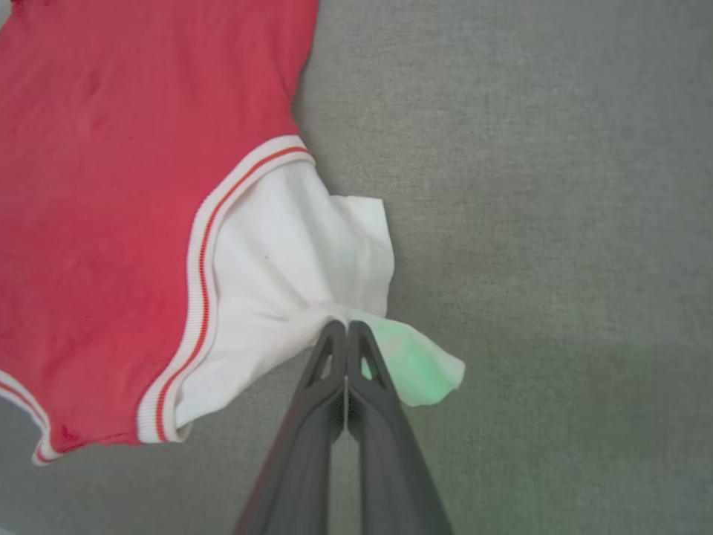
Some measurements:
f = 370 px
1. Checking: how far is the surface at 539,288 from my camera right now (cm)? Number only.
17.2
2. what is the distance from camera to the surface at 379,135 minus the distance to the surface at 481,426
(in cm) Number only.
4.5
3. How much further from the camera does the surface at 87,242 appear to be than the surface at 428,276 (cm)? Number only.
3.8
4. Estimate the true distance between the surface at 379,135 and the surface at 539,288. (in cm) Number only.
11.6
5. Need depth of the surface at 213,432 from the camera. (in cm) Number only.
19.0
